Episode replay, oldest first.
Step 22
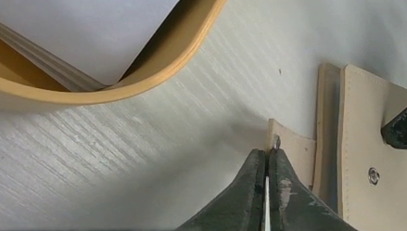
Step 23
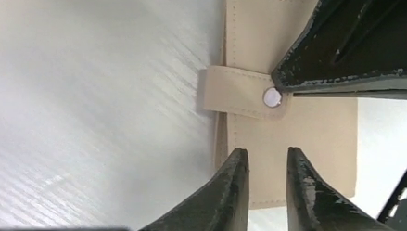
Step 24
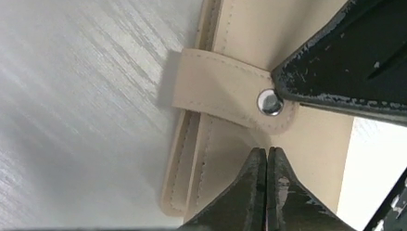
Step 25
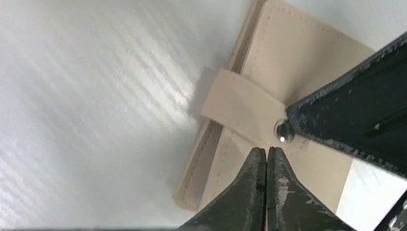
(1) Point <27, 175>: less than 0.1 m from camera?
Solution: No.
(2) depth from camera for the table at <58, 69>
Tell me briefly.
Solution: About 0.160 m from the camera.
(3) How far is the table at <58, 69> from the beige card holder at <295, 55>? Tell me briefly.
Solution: Around 0.094 m, point to point.
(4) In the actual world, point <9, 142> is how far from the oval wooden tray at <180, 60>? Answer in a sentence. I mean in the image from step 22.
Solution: They're about 0.054 m apart.
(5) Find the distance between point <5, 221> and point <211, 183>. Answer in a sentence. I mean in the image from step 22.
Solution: It's about 0.066 m.
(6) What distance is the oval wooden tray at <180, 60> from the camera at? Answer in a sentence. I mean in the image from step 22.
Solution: The camera is 0.098 m from the oval wooden tray at <180, 60>.
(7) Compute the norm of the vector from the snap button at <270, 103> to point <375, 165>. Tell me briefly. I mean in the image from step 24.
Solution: 0.089 m
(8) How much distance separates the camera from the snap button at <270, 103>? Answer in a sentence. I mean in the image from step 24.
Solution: Its depth is about 0.145 m.
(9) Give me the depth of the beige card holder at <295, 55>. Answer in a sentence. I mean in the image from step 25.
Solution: The camera is 0.170 m from the beige card holder at <295, 55>.
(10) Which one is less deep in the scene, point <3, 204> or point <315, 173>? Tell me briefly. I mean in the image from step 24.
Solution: Point <3, 204>.
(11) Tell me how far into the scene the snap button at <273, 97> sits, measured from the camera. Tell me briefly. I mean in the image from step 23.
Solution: 0.188 m from the camera.
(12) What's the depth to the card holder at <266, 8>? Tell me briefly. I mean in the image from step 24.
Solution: Estimated at 0.147 m.
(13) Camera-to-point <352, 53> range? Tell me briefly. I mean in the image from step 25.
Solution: 0.179 m.
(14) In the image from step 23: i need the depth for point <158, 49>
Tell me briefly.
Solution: Approximately 0.200 m.
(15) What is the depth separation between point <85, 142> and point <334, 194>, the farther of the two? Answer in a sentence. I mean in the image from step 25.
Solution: I'd say 0.026 m.
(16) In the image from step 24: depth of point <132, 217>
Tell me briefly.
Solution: 0.154 m or so.
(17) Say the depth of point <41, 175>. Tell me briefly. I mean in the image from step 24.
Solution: 0.141 m from the camera.
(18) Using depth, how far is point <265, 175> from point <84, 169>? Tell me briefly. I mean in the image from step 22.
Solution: Roughly 0.054 m in a straight line.
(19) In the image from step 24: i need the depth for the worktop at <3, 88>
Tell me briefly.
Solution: 0.135 m.
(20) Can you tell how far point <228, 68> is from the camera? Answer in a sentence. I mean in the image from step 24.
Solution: I'd estimate 0.141 m.
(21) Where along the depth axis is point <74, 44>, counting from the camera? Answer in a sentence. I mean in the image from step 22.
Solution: It's about 0.105 m away.
